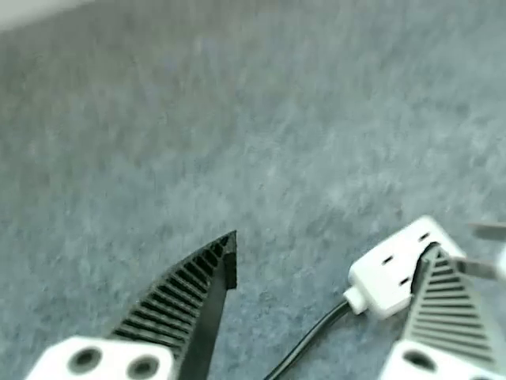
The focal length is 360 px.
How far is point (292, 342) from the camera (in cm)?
17.9
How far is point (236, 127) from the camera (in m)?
0.249
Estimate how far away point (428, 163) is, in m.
0.215
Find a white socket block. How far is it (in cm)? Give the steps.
Pixel: (393, 270)
Edges: (351, 307), (445, 232)
Size in pixels = sqrt((445 - 351)^2 + (307 - 232)^2) = 120 px
Actual size: about 5.9 cm
Distance from the camera = focal length * actual size / size in pixels = 360 * 5.9 / 120 = 17.7 cm
